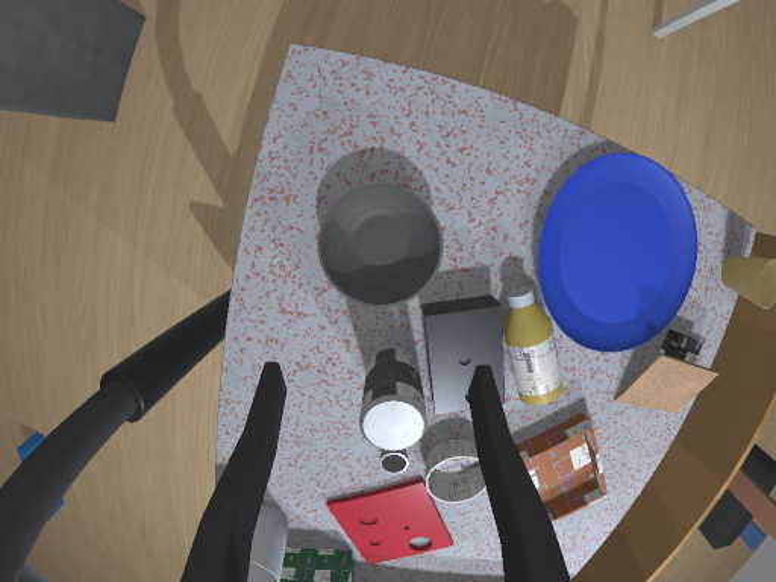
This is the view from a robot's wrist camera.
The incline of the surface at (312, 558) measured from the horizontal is 90°.
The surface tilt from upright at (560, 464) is 90°.
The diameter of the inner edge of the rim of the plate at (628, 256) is 25.3 cm.
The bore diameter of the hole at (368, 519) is 3.0 cm.
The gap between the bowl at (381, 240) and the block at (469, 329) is 2.4 cm.
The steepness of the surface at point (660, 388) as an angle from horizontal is 26°.
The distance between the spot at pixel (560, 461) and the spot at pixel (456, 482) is 16.0 cm.
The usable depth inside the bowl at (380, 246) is 4.2 cm.
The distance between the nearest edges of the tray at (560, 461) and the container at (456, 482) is 3.5 cm.
